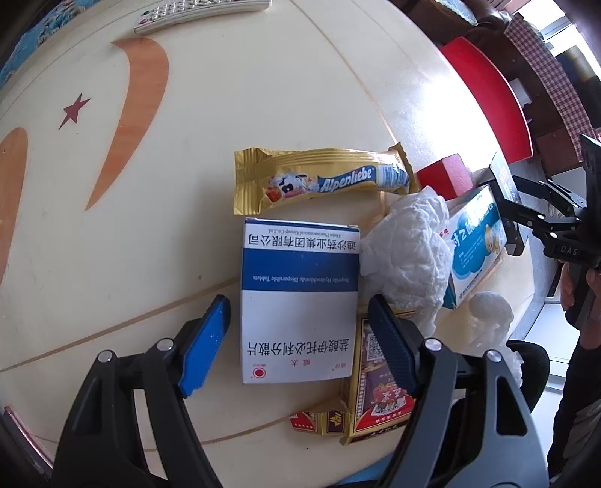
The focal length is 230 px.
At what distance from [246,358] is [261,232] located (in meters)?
0.053

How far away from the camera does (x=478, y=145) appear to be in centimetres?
16.2

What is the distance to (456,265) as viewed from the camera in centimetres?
10.4

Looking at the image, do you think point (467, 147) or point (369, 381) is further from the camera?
point (467, 147)

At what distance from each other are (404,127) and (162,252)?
0.545 ft

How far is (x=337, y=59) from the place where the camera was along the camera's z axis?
0.428 ft

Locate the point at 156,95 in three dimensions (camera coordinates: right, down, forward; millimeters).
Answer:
(-87, -89, 99)

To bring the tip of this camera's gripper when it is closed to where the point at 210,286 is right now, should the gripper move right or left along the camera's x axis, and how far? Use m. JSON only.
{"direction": "left", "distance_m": 0.041}

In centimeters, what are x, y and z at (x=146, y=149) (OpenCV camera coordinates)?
(-8.1, -4.9, 9.5)

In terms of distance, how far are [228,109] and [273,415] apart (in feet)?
0.549

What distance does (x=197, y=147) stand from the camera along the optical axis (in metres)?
0.102

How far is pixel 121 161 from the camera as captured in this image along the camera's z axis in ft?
0.300

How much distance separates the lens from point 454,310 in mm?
132

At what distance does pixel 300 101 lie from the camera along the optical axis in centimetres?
11.8

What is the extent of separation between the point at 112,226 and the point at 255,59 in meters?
0.133

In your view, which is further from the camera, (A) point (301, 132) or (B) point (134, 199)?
(A) point (301, 132)

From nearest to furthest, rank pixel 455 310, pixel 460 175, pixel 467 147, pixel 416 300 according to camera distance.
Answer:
pixel 416 300, pixel 460 175, pixel 455 310, pixel 467 147

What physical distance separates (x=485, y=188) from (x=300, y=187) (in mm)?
140

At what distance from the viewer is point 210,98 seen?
0.348ft

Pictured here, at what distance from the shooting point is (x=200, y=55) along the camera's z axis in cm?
10.6

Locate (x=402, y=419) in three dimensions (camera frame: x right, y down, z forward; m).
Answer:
(0.056, 0.098, 0.091)

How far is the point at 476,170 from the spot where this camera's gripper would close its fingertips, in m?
0.187

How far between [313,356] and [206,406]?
65mm

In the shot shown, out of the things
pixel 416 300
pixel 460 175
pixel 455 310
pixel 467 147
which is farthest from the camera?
pixel 467 147

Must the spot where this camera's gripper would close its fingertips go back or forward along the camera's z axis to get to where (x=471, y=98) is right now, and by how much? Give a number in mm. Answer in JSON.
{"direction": "forward", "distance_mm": 46}

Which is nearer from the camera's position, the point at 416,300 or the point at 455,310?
the point at 416,300

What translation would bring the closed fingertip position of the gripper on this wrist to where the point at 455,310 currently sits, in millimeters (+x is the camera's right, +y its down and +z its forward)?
(110, 14, 2)
